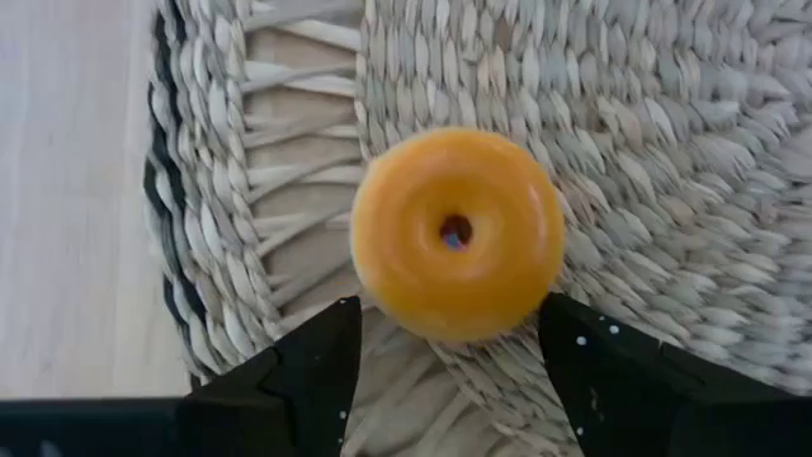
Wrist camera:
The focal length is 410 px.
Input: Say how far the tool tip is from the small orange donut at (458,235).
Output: Around 0.026 m
